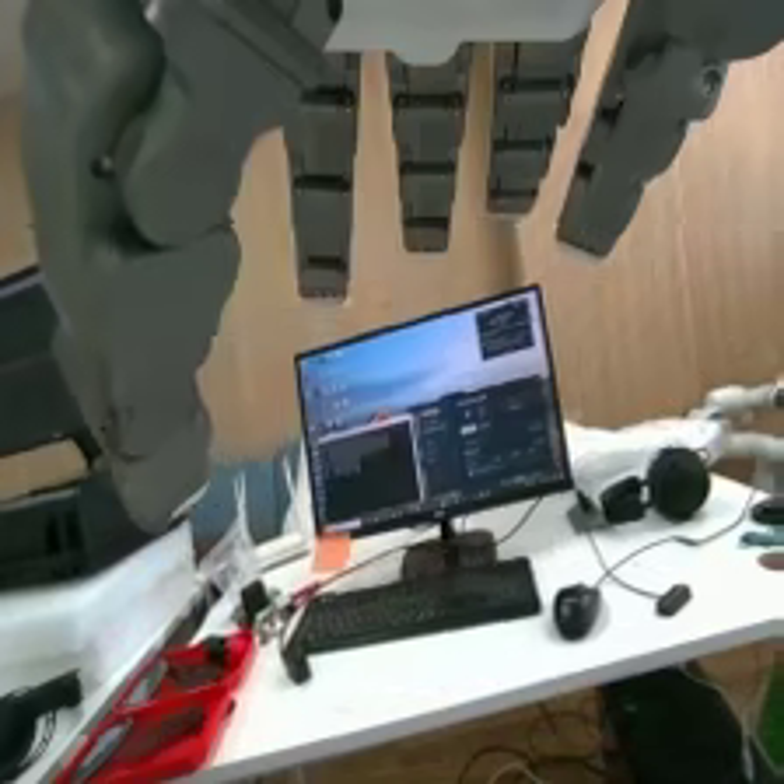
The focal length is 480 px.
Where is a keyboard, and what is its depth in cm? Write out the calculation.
Position in the image: (509, 589)
Endpoints: (300, 627), (534, 585)
Size in the image = √((534 - 300)² + (627 - 585)²) = 238 px
Real size ≈ 42.6 cm
Depth = focal length · real size / size in the image = 480 · 42.6 / 238 = 85.9 cm
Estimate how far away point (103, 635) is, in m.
0.927
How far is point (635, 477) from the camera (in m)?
1.039
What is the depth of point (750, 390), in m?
2.604
